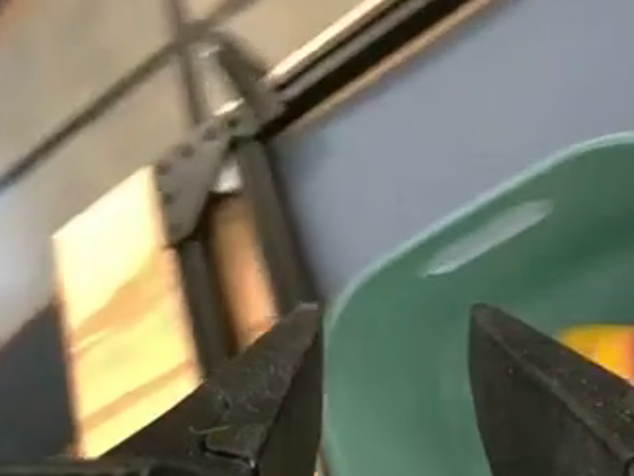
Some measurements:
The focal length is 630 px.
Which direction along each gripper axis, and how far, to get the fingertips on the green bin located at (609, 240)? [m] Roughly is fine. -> Go 0.09 m right, 0.03 m down and 0.12 m forward.
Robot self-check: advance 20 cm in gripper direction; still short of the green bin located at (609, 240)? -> Nope
